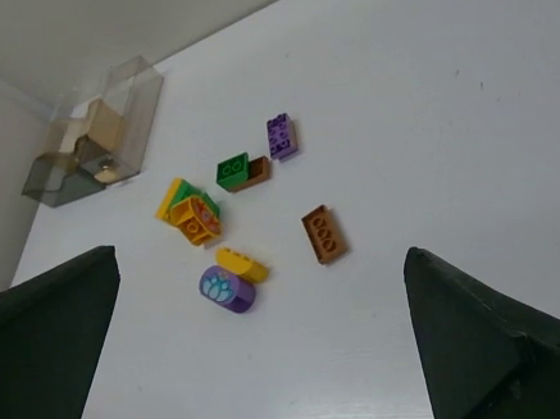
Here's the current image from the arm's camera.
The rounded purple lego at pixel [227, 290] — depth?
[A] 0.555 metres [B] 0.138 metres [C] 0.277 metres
A
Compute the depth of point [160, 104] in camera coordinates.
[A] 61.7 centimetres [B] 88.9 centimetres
B
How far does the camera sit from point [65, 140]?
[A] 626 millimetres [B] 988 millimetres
B
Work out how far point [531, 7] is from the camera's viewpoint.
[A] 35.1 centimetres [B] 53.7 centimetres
B
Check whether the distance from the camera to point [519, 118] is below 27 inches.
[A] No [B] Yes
B
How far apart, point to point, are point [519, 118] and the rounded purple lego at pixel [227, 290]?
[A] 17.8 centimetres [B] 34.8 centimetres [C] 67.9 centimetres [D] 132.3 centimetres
B
